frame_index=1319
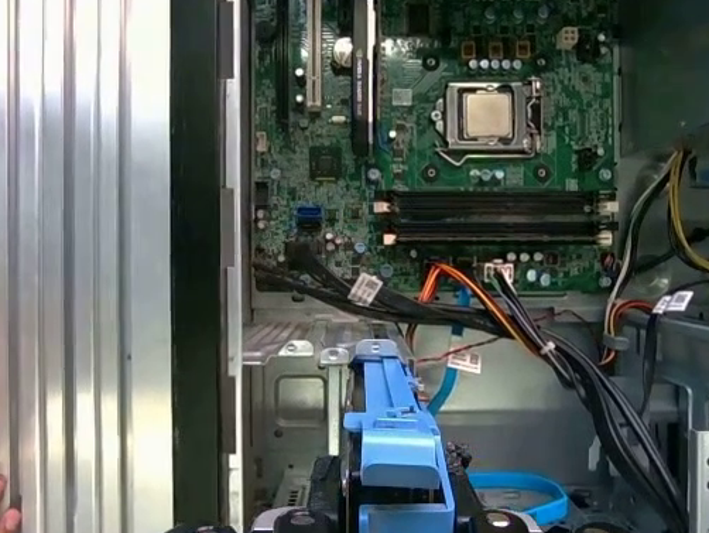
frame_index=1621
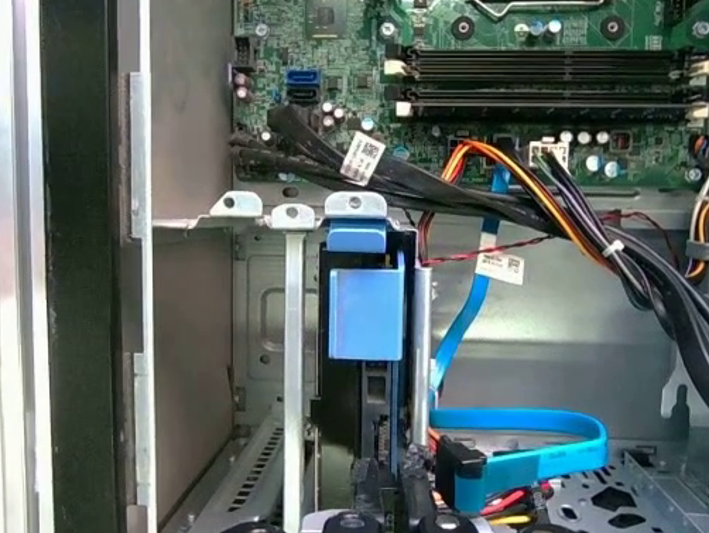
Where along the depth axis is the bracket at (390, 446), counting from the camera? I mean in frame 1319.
From the lens, the bracket at (390, 446) is about 124 mm away.
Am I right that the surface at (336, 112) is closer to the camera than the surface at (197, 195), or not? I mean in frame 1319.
No
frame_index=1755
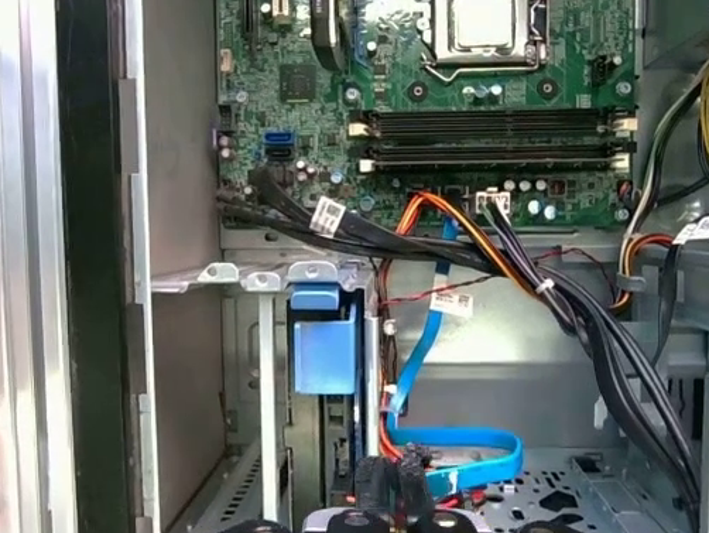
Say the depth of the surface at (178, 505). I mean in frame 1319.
The surface at (178, 505) lies at roughly 222 mm from the camera.
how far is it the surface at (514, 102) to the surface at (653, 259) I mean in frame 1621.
From the surface at (514, 102) to the surface at (653, 259) it is 99 mm.
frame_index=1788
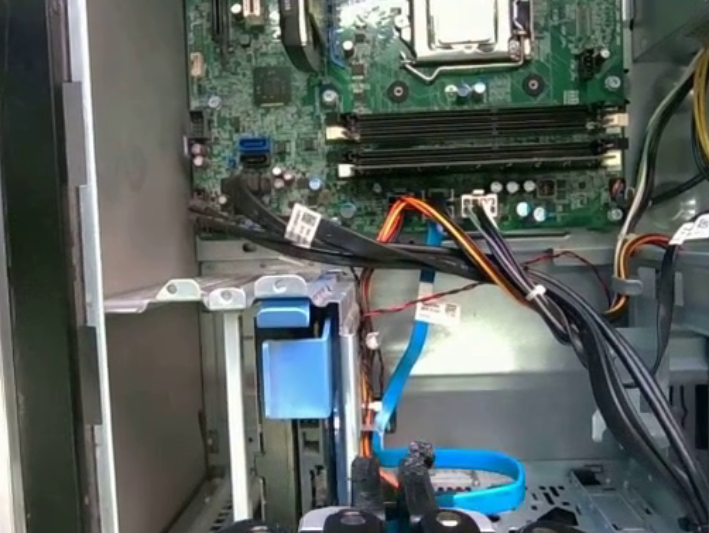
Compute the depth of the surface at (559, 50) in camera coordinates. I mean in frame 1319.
From where the picture was taken, the surface at (559, 50) is about 376 mm away.
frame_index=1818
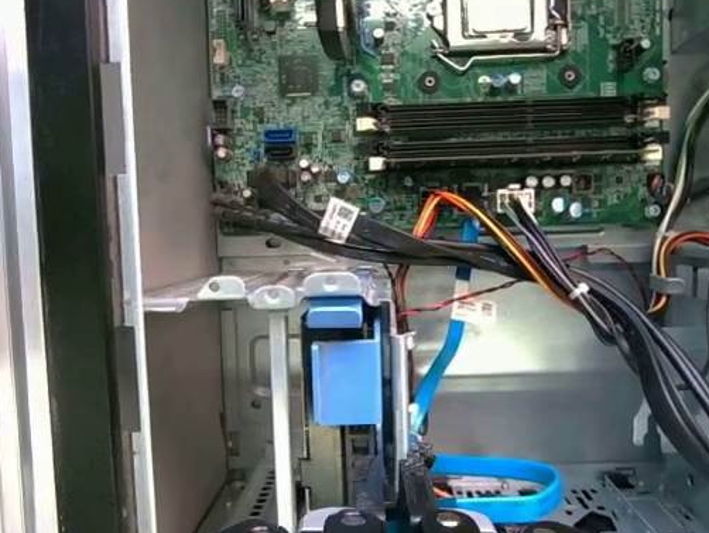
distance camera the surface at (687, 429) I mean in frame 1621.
From where the picture was taken, the surface at (687, 429) is about 309 mm away.
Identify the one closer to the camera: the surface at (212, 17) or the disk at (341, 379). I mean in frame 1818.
Checking the surface at (212, 17) against the disk at (341, 379), the one with less depth is the disk at (341, 379).
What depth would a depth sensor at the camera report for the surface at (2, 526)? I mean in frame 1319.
The surface at (2, 526) is at a depth of 394 mm.
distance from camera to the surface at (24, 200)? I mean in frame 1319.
The surface at (24, 200) appears at a camera distance of 396 mm.
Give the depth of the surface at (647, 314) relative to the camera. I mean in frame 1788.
The distance from the camera to the surface at (647, 314) is 287 mm.
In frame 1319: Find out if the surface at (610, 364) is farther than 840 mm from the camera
No
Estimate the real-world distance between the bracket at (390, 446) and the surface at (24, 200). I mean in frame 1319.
Measured in 3D, the distance from the bracket at (390, 446) to the surface at (24, 200) is 375 mm.
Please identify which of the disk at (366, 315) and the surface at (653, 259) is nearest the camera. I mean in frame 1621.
Between the surface at (653, 259) and the disk at (366, 315), the nearer to the camera turns out to be the disk at (366, 315).
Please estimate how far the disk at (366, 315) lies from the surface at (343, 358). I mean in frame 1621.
distance from the disk at (366, 315) to the surface at (343, 358) is roughly 14 mm
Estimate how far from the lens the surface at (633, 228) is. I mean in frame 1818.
The camera is separated from the surface at (633, 228) by 310 mm.
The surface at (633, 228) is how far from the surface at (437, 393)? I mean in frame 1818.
The Euclidean distance from the surface at (437, 393) to the surface at (633, 228) measures 145 mm.
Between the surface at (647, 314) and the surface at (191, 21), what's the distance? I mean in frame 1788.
A straight line from the surface at (647, 314) to the surface at (191, 21) would be 297 mm long.
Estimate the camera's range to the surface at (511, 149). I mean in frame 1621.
The depth of the surface at (511, 149) is 277 mm.
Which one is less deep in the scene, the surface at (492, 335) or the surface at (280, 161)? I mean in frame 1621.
Between the surface at (492, 335) and the surface at (280, 161), the one more in the foreground is the surface at (280, 161).
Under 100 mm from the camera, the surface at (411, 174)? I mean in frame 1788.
No
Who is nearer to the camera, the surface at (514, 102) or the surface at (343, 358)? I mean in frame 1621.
Looking at the surface at (514, 102) and the surface at (343, 358), what sits nearer the lens is the surface at (343, 358).
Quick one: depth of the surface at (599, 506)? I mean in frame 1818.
The distance from the camera to the surface at (599, 506) is 297 mm.
